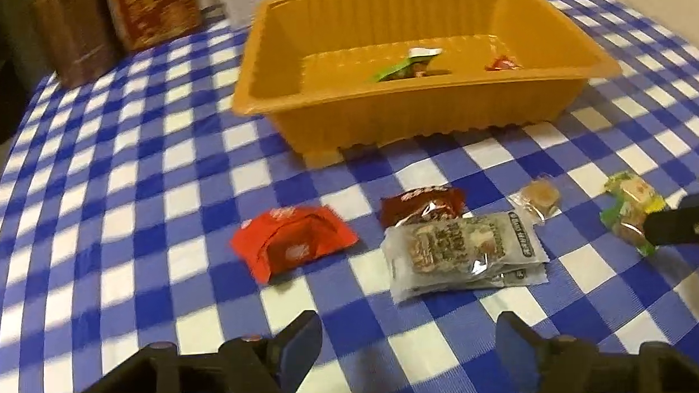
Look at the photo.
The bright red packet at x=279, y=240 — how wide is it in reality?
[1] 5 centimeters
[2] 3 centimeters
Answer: 2
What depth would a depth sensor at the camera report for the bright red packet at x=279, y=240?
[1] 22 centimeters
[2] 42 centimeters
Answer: 1
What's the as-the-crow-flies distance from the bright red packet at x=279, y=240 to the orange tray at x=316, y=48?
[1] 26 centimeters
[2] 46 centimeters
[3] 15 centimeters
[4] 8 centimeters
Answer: 1
